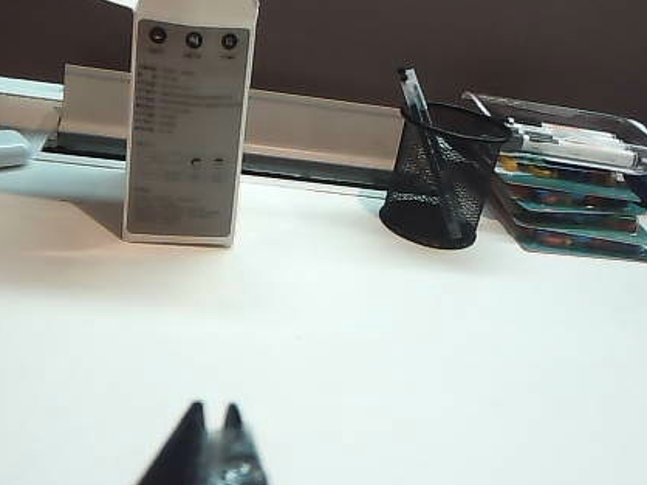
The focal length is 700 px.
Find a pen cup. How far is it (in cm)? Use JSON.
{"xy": [445, 161], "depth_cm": 55.3}
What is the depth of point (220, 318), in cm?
43.2
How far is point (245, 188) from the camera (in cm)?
61.7
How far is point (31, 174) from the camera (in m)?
0.575
